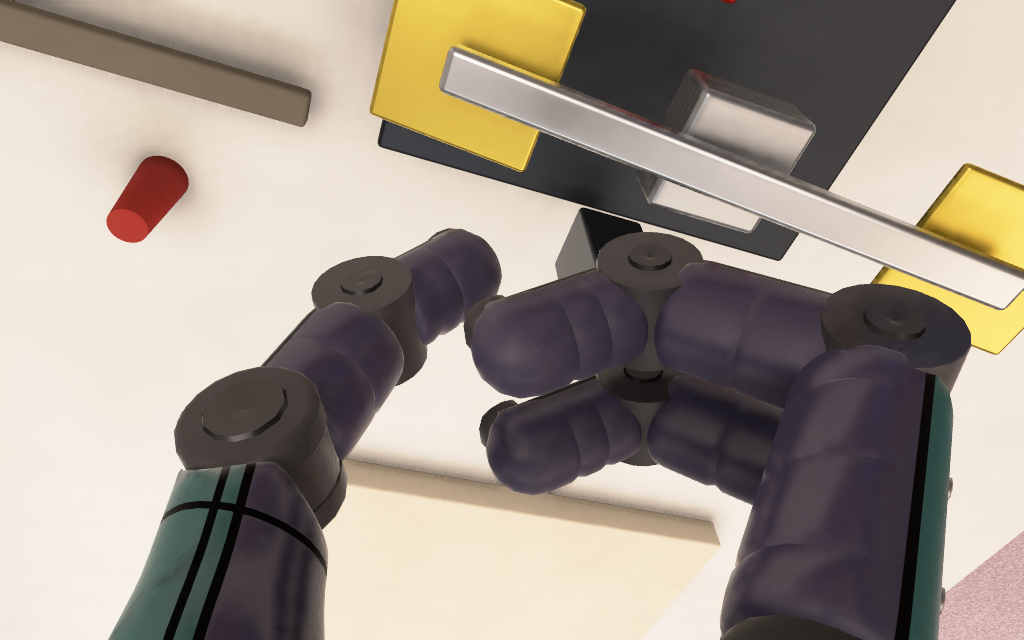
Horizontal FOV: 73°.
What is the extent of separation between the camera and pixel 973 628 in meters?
1.053

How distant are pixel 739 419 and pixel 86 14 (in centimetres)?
31.3

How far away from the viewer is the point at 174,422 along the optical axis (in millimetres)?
418

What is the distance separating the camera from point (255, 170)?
0.322 m

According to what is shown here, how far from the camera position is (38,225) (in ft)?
1.092

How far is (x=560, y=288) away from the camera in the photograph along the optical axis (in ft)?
0.220

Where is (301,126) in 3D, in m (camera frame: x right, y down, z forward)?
(-0.089, -0.081, 0.290)

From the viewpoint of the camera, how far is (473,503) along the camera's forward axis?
451 millimetres

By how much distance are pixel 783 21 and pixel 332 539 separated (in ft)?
1.307

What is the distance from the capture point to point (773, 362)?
0.200ft

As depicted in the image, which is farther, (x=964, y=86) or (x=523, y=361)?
(x=964, y=86)

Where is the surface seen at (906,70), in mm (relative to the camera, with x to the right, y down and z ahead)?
(145, -92, 254)

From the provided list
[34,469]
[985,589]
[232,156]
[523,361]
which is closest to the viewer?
[523,361]

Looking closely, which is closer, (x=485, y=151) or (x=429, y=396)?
(x=485, y=151)

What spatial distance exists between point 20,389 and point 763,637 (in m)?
0.463

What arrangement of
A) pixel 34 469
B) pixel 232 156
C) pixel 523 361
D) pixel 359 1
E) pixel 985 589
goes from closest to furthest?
pixel 523 361
pixel 359 1
pixel 232 156
pixel 34 469
pixel 985 589

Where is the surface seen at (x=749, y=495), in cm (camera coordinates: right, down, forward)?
(2.5, 1.8, 7.2)

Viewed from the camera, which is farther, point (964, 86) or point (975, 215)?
point (964, 86)

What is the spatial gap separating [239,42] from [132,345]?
0.611 feet

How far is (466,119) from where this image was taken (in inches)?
7.31

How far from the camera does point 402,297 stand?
0.080 metres

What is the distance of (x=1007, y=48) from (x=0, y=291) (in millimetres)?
498

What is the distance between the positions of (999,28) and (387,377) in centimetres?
34.9
